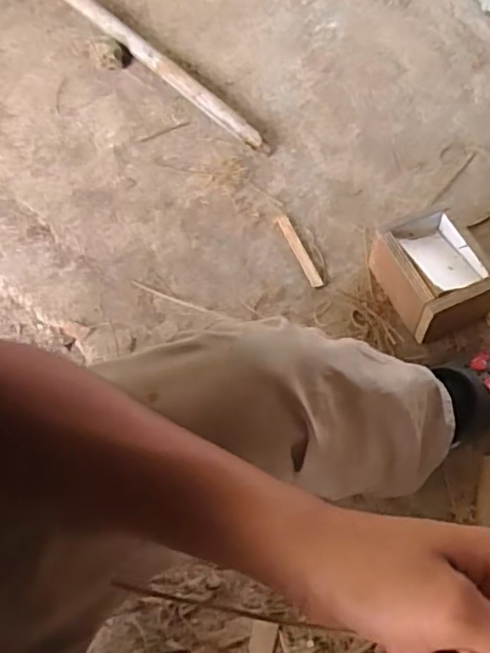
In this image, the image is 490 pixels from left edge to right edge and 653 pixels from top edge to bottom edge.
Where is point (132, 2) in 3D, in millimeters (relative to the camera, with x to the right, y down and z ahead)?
(-220, -659, 1234)

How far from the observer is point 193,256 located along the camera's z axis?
97.4 centimetres

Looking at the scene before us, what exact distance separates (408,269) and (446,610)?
2.066 feet

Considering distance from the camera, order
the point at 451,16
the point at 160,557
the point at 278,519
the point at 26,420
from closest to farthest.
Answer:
the point at 278,519
the point at 26,420
the point at 160,557
the point at 451,16

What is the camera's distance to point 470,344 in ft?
2.840

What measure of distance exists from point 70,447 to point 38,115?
93.2cm

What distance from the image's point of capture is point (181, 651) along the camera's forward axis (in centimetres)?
73.7

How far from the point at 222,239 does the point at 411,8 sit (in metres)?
0.708

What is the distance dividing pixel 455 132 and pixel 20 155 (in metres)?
0.770

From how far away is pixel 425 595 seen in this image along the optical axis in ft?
0.788

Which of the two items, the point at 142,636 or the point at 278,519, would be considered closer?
the point at 278,519

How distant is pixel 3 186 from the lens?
3.484ft

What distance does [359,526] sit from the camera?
275 mm

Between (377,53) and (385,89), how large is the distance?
0.095 metres

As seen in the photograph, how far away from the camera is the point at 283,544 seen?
278 mm

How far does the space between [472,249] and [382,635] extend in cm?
68.8

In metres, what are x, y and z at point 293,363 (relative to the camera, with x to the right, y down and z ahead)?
(0.034, 0.023, 0.400)

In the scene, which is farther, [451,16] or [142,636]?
[451,16]

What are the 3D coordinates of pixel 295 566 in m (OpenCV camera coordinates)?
(0.024, 0.105, 0.275)

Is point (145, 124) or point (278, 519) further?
point (145, 124)

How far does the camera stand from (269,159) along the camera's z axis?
1.045 m

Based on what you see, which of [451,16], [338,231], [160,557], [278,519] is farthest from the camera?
[451,16]

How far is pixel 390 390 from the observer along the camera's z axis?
0.544 meters
